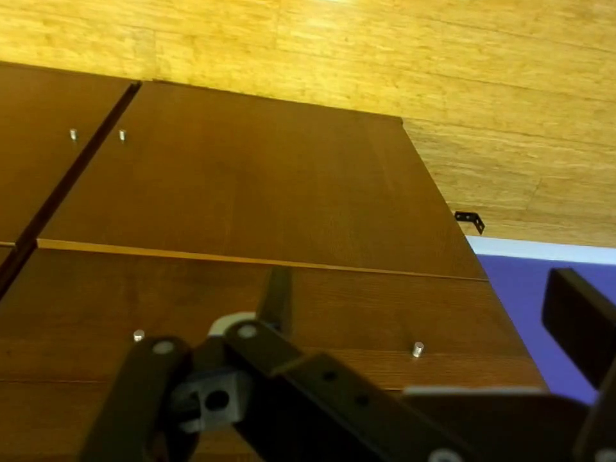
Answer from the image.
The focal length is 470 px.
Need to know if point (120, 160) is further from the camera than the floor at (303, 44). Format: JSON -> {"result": false}
